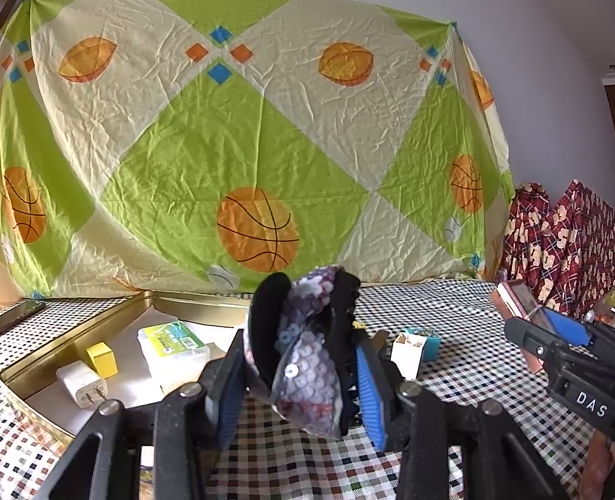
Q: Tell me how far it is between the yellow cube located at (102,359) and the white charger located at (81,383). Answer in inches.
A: 1.8 in
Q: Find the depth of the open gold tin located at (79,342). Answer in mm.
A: 222 mm
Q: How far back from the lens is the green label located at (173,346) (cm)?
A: 20.9 cm
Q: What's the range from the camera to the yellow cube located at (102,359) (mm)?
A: 209 mm
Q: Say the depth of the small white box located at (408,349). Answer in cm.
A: 25.9 cm
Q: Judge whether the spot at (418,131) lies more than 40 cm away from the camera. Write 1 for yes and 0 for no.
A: 1
